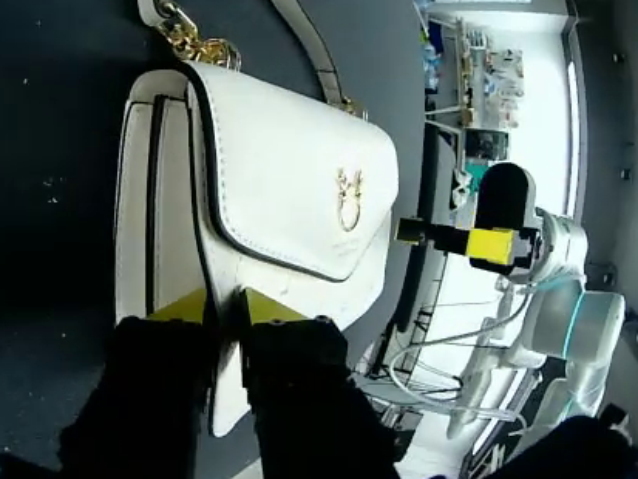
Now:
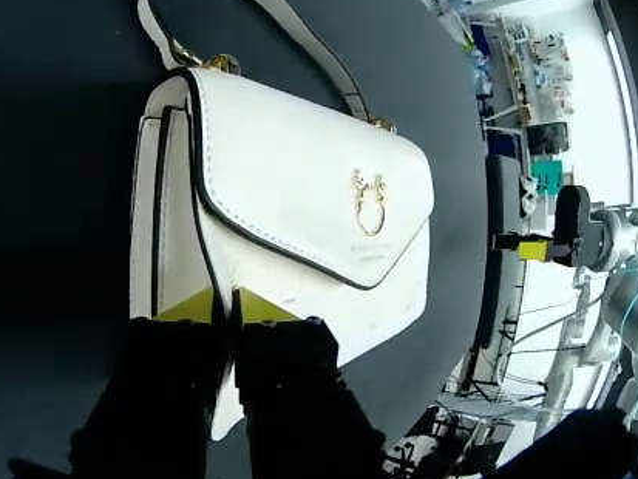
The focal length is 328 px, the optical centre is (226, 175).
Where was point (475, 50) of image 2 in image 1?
[428, 44]
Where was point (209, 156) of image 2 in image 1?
moved
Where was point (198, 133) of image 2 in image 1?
moved
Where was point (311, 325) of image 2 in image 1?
on the gripper
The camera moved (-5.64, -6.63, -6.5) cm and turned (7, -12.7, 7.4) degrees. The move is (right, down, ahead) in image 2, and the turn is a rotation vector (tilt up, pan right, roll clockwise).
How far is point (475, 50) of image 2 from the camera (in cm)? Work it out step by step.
In image 1: (428, 44)
Lens distortion: too large to triangulate
Estimated depth ≈ 280.3 cm
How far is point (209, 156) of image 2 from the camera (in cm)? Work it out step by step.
In image 1: it moved, so can't triangulate
Estimated depth ≈ 10.0 cm
